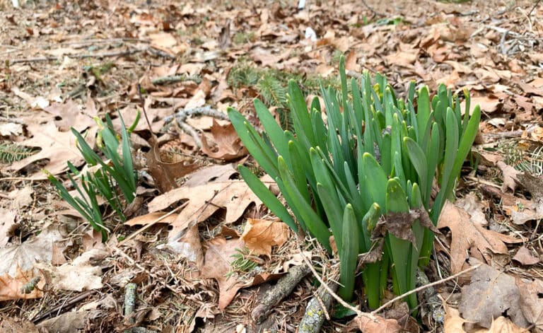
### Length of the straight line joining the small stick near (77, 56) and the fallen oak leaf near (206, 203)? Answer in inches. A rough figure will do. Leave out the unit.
29

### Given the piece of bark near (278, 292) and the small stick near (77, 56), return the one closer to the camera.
piece of bark

